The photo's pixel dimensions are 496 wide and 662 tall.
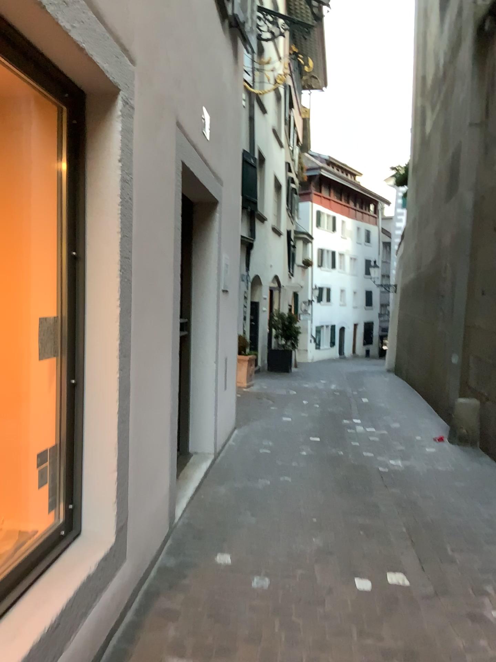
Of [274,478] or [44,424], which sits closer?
[44,424]

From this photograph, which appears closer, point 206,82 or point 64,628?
point 64,628

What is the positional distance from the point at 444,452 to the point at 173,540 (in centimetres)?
294

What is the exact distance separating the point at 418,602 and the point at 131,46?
2.67 m

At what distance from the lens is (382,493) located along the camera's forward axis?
387cm

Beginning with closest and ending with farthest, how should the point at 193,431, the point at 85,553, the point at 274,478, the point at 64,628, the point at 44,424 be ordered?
the point at 64,628, the point at 85,553, the point at 44,424, the point at 274,478, the point at 193,431

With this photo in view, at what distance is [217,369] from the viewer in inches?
188

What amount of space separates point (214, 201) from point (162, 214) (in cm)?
201

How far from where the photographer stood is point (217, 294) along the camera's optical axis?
466 cm

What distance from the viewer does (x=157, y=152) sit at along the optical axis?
8.27 feet

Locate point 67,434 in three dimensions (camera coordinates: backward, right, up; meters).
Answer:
(-2.15, -0.70, -0.43)

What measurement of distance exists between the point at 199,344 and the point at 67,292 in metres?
2.47

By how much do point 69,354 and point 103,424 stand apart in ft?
1.00

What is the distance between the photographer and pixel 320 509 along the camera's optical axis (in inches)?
139

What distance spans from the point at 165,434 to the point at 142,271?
76 centimetres

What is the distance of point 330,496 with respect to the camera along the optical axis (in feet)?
12.4

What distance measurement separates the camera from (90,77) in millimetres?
1915

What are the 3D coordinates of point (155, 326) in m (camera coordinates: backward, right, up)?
(-2.45, -0.41, -0.01)

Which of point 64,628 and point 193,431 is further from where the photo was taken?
point 193,431

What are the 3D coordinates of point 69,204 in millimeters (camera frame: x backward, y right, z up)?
(-2076, -669, 451)

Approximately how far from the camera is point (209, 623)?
221 cm

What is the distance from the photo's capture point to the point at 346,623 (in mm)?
2279

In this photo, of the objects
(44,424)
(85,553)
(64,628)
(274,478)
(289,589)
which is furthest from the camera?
(274,478)
